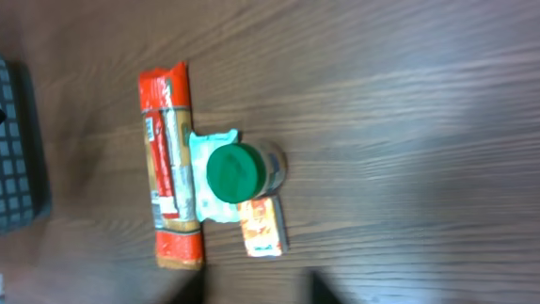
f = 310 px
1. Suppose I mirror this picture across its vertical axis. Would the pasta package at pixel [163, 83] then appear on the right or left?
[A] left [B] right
B
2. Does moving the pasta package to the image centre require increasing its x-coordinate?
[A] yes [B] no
A
